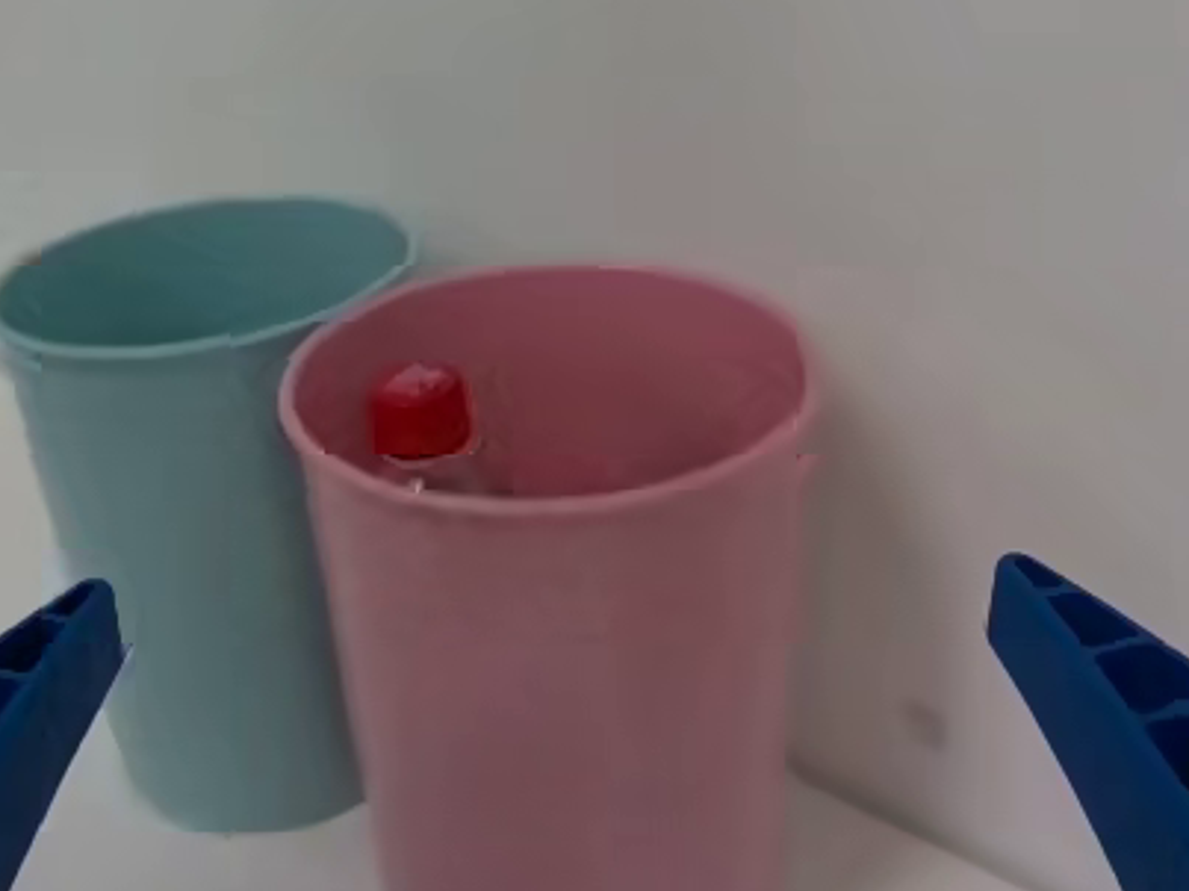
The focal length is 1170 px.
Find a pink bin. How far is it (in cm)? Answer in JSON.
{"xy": [576, 709], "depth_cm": 31.3}
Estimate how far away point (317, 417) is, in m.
0.370
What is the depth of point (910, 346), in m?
0.393
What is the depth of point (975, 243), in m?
0.367
